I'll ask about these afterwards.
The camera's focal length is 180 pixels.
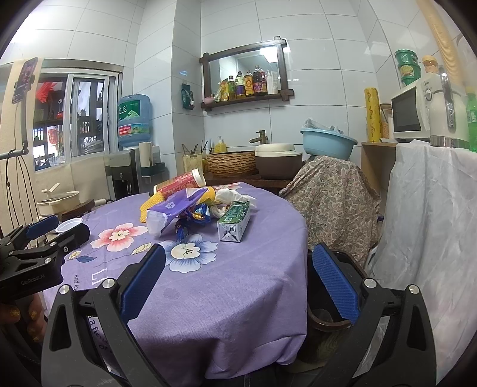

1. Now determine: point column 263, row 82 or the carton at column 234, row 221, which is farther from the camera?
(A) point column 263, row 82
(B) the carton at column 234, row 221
A
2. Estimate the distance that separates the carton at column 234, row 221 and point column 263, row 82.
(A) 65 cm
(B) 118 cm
B
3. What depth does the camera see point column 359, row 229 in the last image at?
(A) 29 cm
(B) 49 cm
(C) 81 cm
C
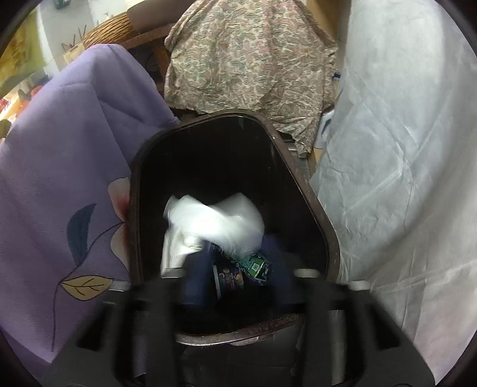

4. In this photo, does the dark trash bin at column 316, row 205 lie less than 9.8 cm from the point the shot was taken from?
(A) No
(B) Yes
A
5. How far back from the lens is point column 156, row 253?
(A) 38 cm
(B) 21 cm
B
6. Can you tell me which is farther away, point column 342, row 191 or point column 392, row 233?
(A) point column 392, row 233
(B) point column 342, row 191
B
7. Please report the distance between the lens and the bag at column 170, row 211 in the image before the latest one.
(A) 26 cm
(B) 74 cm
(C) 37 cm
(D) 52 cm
C
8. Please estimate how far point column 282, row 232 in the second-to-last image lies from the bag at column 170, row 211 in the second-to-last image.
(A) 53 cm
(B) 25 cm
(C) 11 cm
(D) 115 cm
B
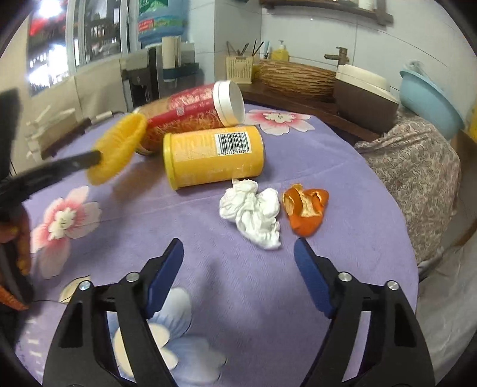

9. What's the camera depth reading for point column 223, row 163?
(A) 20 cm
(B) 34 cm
A
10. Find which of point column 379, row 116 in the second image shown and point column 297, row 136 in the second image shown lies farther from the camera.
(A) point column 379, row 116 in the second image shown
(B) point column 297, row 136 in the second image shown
B
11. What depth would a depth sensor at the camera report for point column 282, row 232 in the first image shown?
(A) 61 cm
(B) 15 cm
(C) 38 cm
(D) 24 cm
C
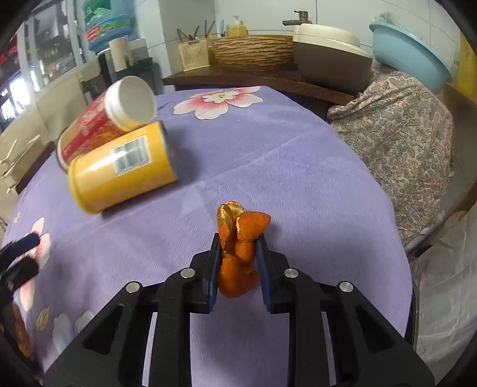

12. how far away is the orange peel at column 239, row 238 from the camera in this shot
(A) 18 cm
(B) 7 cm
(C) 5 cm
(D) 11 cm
D
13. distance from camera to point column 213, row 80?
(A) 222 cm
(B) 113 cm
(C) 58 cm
C
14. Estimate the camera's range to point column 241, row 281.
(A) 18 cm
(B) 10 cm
B
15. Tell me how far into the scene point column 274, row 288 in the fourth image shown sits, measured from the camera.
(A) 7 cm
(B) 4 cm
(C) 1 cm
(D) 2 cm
A
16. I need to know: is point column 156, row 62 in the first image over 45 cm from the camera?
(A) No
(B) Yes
B
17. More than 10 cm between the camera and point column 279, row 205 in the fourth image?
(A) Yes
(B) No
A
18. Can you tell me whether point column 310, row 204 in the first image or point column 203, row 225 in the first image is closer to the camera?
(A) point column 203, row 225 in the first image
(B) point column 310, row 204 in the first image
A
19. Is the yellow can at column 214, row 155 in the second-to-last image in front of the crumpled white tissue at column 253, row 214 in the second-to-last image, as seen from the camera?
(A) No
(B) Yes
A
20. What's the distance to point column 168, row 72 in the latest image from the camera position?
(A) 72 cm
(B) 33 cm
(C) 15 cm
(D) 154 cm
A
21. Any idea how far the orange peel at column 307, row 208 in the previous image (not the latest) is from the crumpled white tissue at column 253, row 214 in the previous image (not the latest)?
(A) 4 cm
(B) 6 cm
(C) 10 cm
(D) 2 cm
B
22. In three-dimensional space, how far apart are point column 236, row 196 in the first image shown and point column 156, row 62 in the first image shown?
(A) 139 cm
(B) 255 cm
A
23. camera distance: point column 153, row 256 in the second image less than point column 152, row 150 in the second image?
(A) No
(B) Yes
B
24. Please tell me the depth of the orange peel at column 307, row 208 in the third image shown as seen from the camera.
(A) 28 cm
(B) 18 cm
B
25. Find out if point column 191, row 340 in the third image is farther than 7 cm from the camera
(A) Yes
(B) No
A
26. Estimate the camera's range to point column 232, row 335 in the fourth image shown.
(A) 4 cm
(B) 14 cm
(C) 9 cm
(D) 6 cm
C
